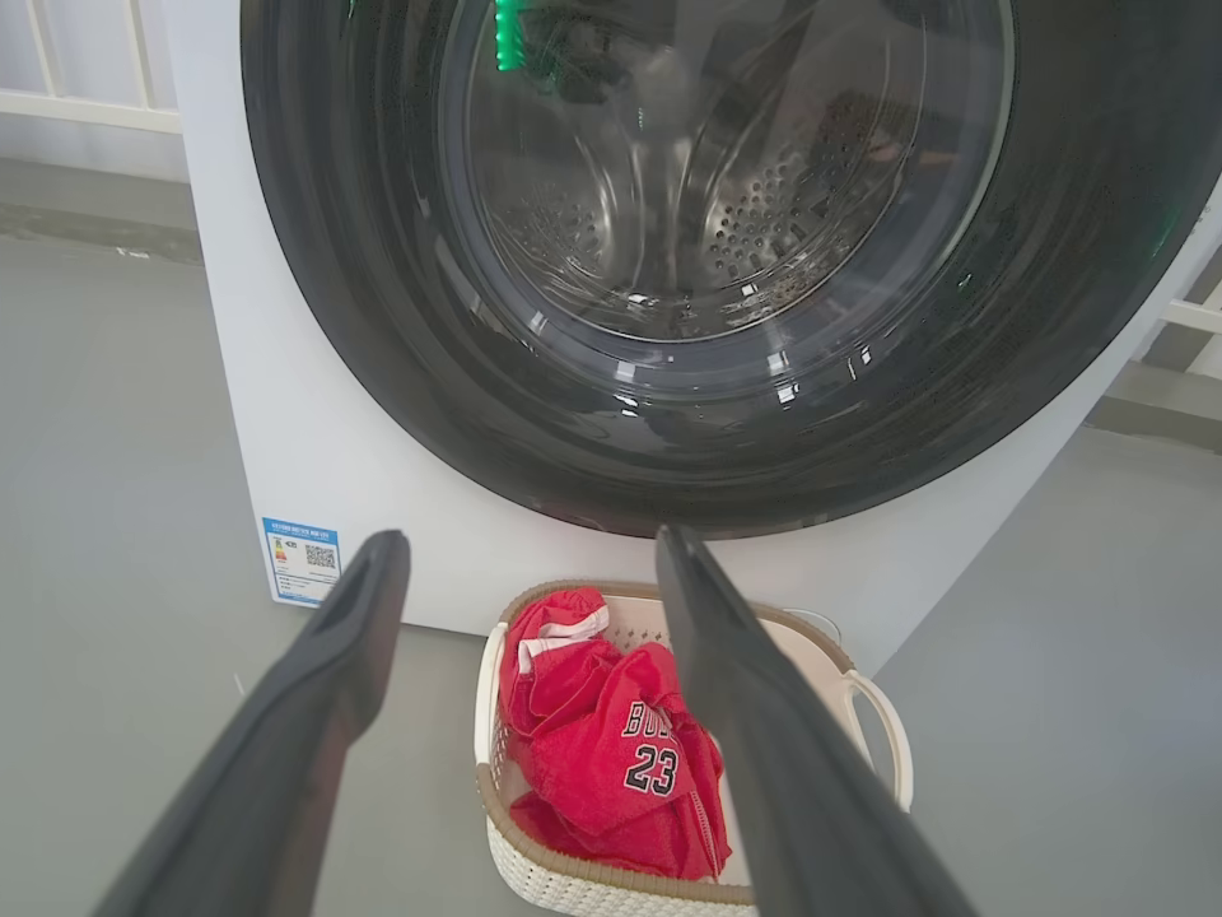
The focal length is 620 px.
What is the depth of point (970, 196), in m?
0.34
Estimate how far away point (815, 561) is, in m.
0.53
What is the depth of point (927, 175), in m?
0.35
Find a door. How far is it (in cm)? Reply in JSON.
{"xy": [353, 254], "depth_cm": 37.2}
